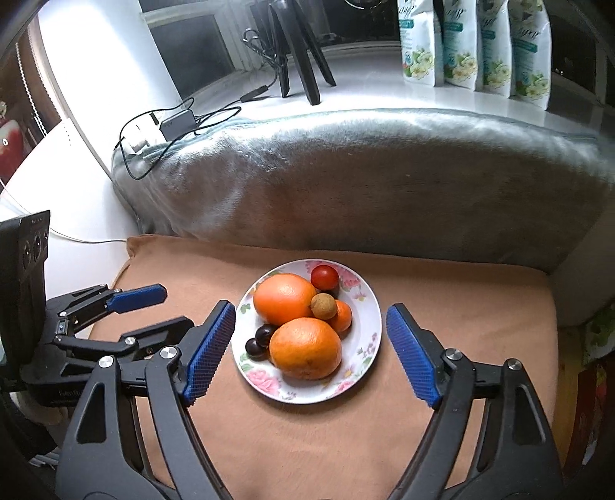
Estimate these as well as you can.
Operator: nearer the camera? the surface at (213, 354) or the surface at (354, 111)
Robot: the surface at (213, 354)
Operator: What's the distance from my viewpoint to the surface at (220, 69) (millimetres)?
Robot: 703mm
Operator: Along the viewing direction, how far away is the surface at (413, 58) (millimetres)?
Robot: 234mm
Operator: Work out how far the surface at (390, 87) is from the camera's viewpoint. (in millimetres)
Robot: 262mm
Operator: what is distance of the surface at (193, 252) to the camera
(in millimetres)
Robot: 423mm
Operator: Tell me the distance from the viewpoint to the surface at (225, 282). (in millimetres)
Robot: 361mm
Operator: Report the point-to-point distance between the surface at (193, 252) and the surface at (413, 58). (in millimetres)
Robot: 501mm
